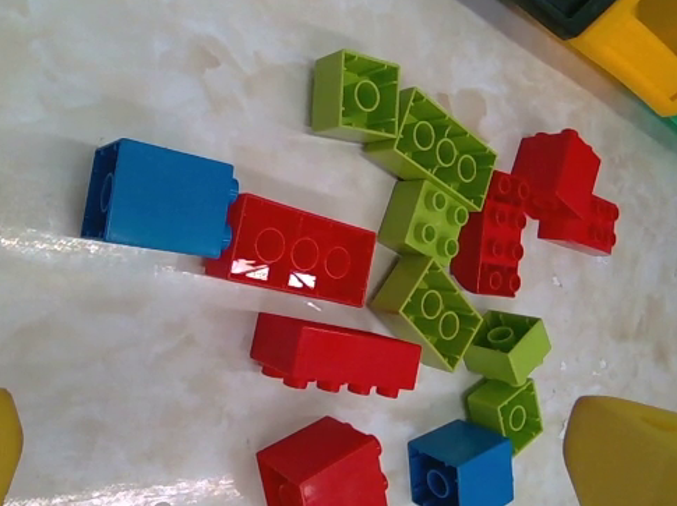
For the larger blue lego at column 159, row 201, the stationary target, which direction must the red cube lego at column 324, row 484 be moved horizontally in the image? Answer: left
The long red lego at column 298, row 248 or the small blue lego at column 461, row 474: which is farther from the fingertips of the gripper? Answer: small blue lego
Ignoring left and right, is the long red lego at column 298, row 248 up or down from the red cube lego at column 324, row 484 in the picture? Answer: up
If the robot picked up the larger blue lego at column 159, row 201, which way would it have to carry it in the image to reach the small blue lego at column 461, row 474, down or up? Answer: down
depth check: moving the larger blue lego at column 159, row 201 to the small blue lego at column 461, row 474, does it go closer to the camera or farther from it? Answer: farther
